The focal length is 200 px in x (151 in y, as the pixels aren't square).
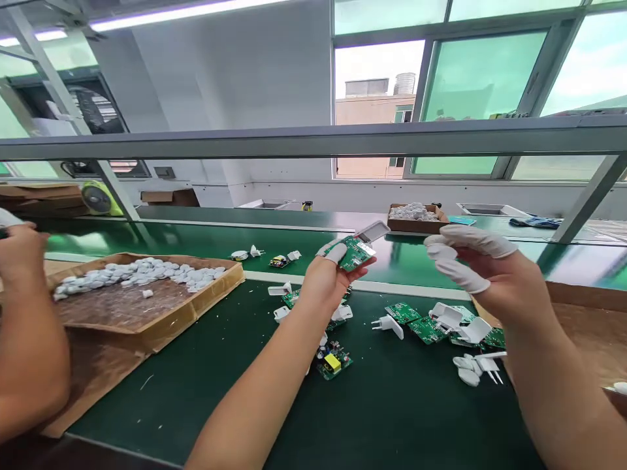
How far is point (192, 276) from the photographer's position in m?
0.584

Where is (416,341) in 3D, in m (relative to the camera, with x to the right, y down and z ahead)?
(0.178, 0.242, 0.332)

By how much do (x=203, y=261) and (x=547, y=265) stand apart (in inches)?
51.49

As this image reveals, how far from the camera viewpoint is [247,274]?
1.975 feet

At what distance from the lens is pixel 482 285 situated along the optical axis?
136 millimetres

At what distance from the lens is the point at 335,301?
235mm

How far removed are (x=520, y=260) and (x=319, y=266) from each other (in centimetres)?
17.8

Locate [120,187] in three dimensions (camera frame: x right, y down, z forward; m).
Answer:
(-1.038, -0.339, 1.235)

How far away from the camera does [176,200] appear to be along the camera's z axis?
298.1cm

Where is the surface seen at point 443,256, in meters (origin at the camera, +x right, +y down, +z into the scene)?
(0.103, 0.023, 0.152)

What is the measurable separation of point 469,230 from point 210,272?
0.599 metres

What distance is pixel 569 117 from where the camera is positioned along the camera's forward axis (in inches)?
9.94

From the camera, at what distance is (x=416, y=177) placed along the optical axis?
2186 millimetres

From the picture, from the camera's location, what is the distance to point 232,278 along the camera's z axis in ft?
1.703

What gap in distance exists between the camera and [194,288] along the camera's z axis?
0.546 meters
